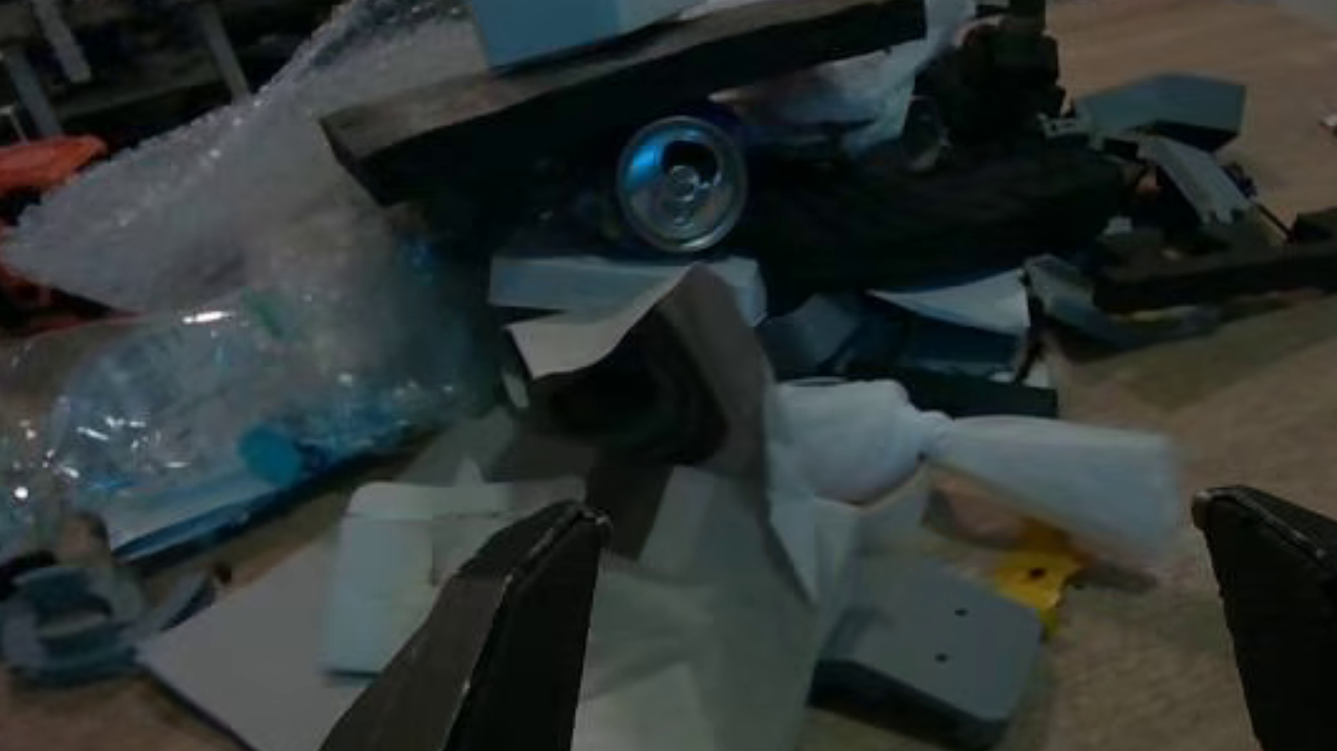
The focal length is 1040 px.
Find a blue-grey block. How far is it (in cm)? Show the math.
Location: (931, 649)
Edge pixels: (842, 617), (1024, 684)
Span in the image = √((1024 − 842)² + (684 − 617)²) = 194 px
Physical span ≈ 5.5 cm
Depth = focal length × physical span / span in the image = 1040 × 5.5 / 194 = 29.5 cm
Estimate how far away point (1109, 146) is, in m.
0.536
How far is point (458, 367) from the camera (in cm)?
43.0
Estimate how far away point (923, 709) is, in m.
0.294
